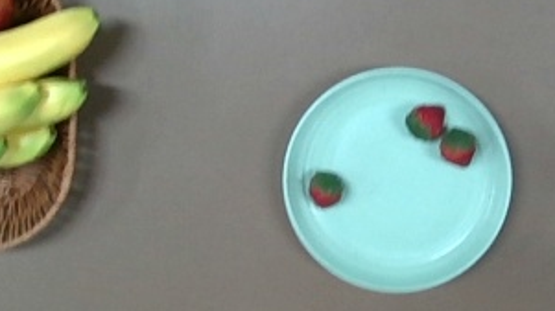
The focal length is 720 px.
Side to side, the width of the mint-green plate at (415,219) is about 20.1 cm.
Measured point to point, the small red strawberry at (428,118) and the mint-green plate at (415,219) are 9.7 cm apart.
